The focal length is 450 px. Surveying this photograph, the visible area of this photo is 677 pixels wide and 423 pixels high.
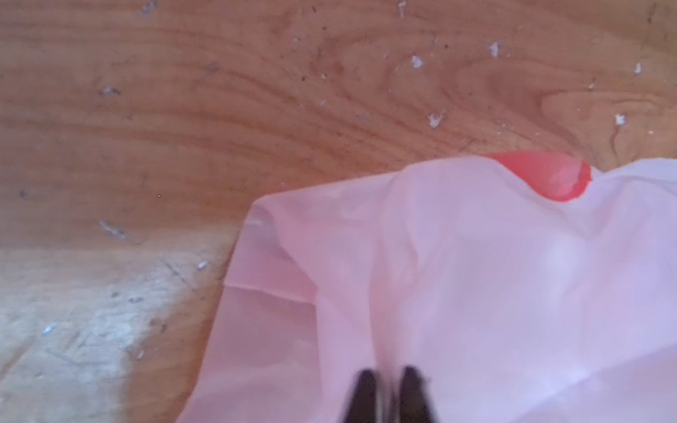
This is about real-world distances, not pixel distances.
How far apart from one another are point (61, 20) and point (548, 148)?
0.143m

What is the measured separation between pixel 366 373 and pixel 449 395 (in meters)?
0.065

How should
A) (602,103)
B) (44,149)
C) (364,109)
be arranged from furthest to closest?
(602,103)
(364,109)
(44,149)

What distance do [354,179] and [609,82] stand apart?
0.100 m

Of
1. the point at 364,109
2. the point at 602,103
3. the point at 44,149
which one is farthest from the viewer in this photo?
the point at 602,103

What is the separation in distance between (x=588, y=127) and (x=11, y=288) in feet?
0.568

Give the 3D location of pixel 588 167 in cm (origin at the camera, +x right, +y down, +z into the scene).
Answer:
(9.3, -1.5, 16.0)

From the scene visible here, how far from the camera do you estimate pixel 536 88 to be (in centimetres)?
14.1

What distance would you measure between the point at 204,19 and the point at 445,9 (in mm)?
65

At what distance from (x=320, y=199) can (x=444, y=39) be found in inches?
2.19

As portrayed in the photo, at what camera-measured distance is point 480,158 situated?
14.3 cm

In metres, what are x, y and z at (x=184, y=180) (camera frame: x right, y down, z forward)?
(-0.037, -0.008, 0.115)

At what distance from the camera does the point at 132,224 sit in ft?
0.378

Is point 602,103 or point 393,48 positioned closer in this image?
point 393,48

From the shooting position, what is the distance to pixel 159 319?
126 millimetres

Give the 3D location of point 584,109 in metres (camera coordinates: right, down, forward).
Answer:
(0.087, -0.034, 0.150)

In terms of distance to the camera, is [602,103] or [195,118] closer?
[195,118]

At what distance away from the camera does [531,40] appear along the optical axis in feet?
0.439

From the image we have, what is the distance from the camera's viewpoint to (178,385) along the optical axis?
135 mm

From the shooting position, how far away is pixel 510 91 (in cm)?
13.7

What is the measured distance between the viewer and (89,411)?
0.423 ft

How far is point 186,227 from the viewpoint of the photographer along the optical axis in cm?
12.0
